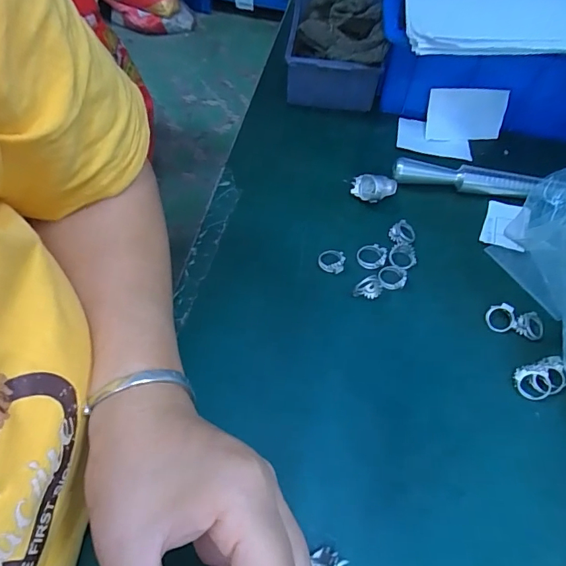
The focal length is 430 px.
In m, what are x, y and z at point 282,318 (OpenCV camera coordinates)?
(0.000, 0.027, 0.329)

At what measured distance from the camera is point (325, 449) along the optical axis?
0.277 metres

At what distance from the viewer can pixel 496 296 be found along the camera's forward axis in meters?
0.332

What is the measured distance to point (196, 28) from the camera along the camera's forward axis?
194.8 cm

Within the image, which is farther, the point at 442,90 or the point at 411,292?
the point at 442,90

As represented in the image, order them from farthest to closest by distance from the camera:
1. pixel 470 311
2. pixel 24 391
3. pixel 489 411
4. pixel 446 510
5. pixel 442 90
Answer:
pixel 442 90
pixel 470 311
pixel 489 411
pixel 446 510
pixel 24 391

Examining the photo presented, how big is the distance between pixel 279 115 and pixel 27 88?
12.96 inches

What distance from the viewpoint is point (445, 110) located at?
42.1 cm

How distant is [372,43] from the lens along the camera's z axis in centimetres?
40.3

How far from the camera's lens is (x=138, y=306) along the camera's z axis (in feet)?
0.742

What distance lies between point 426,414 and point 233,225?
215mm

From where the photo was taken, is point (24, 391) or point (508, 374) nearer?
point (24, 391)

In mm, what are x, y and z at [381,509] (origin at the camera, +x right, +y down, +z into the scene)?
(60, 139, 260)

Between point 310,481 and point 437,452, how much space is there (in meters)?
0.086

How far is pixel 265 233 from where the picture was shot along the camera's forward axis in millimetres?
371

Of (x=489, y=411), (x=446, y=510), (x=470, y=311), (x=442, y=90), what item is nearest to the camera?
(x=446, y=510)

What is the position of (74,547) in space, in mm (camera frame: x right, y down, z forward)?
(-111, 141, 227)

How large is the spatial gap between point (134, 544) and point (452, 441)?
208mm

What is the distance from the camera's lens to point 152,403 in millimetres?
187

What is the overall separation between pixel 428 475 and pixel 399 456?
0.066ft

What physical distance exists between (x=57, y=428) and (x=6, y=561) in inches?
2.04

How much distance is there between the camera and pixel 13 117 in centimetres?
16.4

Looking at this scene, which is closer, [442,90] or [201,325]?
[201,325]
